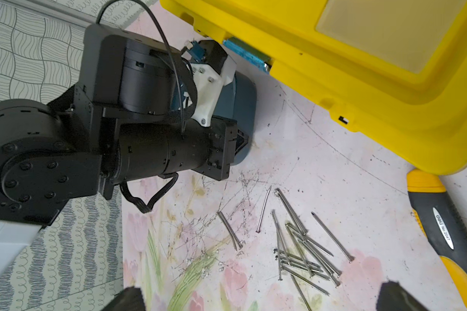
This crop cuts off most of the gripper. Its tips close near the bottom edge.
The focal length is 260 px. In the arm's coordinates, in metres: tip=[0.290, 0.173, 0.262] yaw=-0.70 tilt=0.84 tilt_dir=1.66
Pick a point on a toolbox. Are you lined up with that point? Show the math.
Toolbox: pixel (410, 26)
Going straight down, the gripper lands at: (398, 218)
Offset right in the image ~ 0.044 m
Offset up in the image ~ 0.114 m
Image right, in the arm's axes = (cos(yaw), sin(yaw)) = (cos(-0.70), sin(-0.70)) = (0.765, -0.644)
Image up, in the arm's axes = (-sin(yaw), cos(yaw)) = (0.644, 0.765)
Move = offset right * image right + offset up * image up = 0.044 * (0.765, -0.644) + 0.114 * (0.644, 0.765) = (0.107, 0.059) m
Goal = tip + move = (0.290, 0.173) + (0.107, 0.059) = (0.397, 0.232) m
Length of the move = sqrt(0.107**2 + 0.059**2) = 0.122 m
Lined up (within 0.02 m)? 0.122 >= 0.02, so no
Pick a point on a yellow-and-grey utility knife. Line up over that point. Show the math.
Yellow-and-grey utility knife: pixel (436, 213)
Going straight down, the gripper lands at: (398, 218)
Offset right in the image ~ 0.038 m
Offset up in the image ~ 0.011 m
Image right, in the arm's axes = (cos(yaw), sin(yaw)) = (cos(-0.70), sin(-0.70)) = (0.765, -0.644)
Image up, in the arm's axes = (-sin(yaw), cos(yaw)) = (0.644, 0.765)
Move = offset right * image right + offset up * image up = 0.038 * (0.765, -0.644) + 0.011 * (0.644, 0.765) = (0.036, -0.016) m
Goal = tip + move = (0.290, 0.173) + (0.036, -0.016) = (0.326, 0.157) m
Length of the move = sqrt(0.036**2 + (-0.016)**2) = 0.039 m
Lined up before the move (within 0.02 m)? 0.039 >= 0.02, so no
